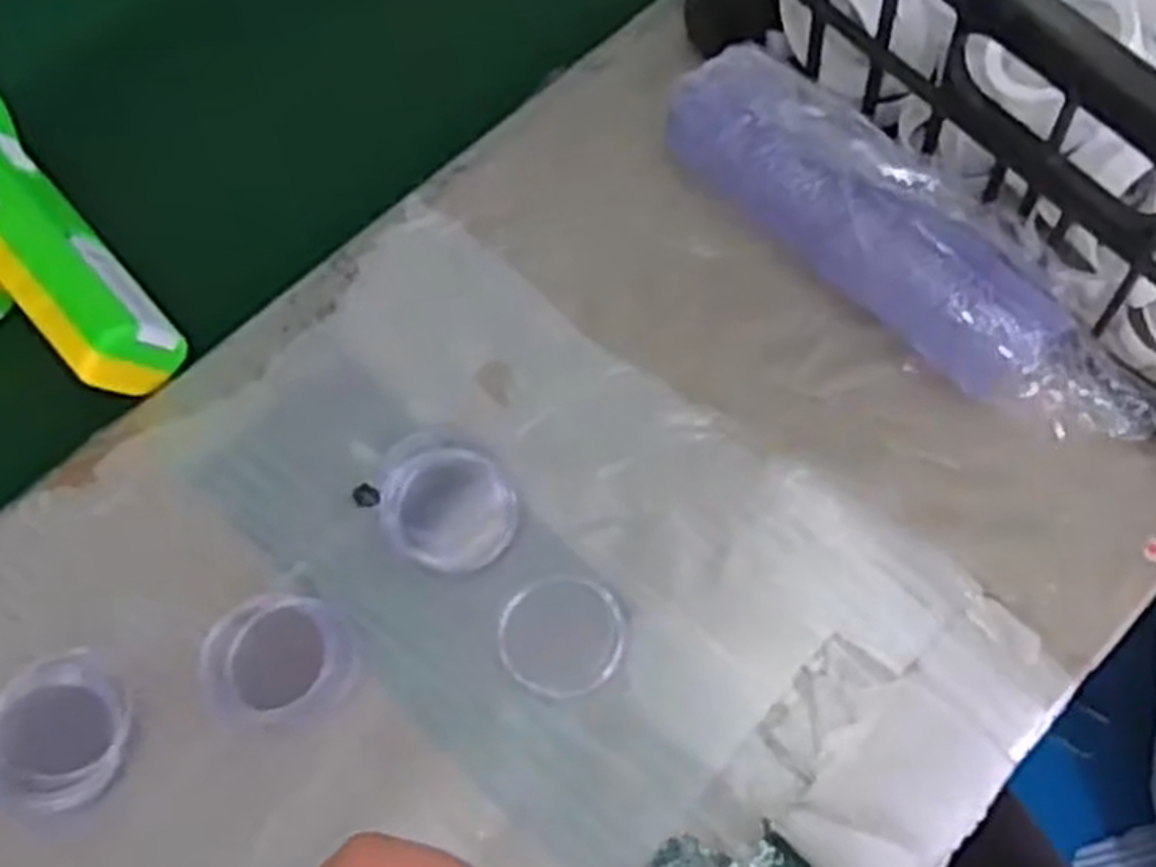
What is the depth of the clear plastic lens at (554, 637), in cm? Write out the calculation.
Edge pixels: (496, 637), (627, 637)
Physical size ≈ 4.8 cm
Size in the image = 627 - 496 = 131 px
Focal length ≈ 1140 px
Distance from the camera = focal length × physical size / size in the image = 1140 × 4.8 / 131 = 41.8 cm
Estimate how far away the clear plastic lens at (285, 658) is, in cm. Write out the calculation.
Edge pixels: (199, 658), (352, 658)
Physical size ≈ 5.4 cm
Size in the image = 352 - 199 = 153 px
Distance from the camera = focal length × physical size / size in the image = 1140 × 5.4 / 153 = 40.2 cm
